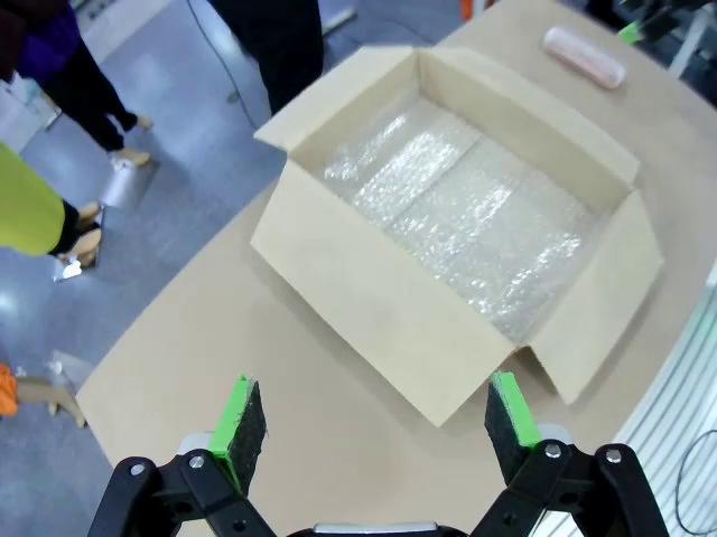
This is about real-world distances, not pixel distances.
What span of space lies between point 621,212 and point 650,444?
0.416 meters

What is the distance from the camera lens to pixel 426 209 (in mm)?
534

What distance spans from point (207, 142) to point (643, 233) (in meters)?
1.902

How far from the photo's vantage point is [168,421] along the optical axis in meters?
0.496

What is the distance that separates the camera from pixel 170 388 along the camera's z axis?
1.675 ft

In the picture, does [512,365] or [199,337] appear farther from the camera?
[199,337]

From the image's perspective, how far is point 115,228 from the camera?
1759 millimetres

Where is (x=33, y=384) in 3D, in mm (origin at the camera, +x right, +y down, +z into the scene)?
(-1337, 452, 1244)

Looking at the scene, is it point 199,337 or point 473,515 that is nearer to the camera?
point 473,515

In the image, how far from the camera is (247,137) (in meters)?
1.815

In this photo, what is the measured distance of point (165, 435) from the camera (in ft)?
1.604

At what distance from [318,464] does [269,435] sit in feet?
0.236

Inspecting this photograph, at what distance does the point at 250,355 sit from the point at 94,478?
1552 mm

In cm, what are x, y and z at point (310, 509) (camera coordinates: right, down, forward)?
(-5.8, 28.8, 43.8)

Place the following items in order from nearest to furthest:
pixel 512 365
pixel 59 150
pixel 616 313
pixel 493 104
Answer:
pixel 616 313
pixel 512 365
pixel 493 104
pixel 59 150

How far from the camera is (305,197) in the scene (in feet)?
1.573

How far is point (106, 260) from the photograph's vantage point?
1.705m

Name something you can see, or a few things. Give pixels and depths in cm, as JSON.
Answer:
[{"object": "box", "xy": [371, 285], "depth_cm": 44.5}]
